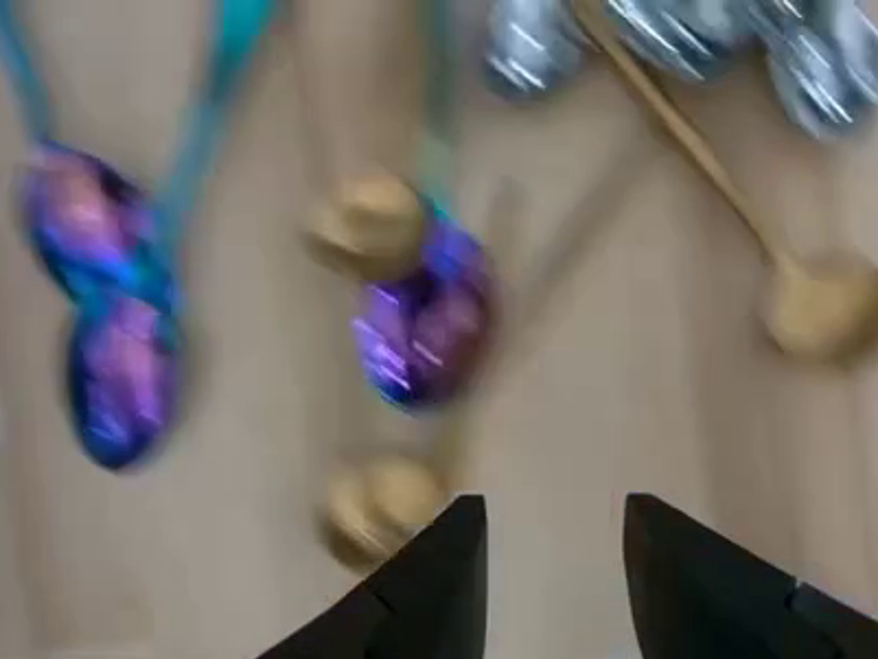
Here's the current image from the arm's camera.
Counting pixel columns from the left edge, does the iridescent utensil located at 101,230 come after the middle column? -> no
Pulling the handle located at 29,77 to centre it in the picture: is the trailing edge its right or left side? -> left
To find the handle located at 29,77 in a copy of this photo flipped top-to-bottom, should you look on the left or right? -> left
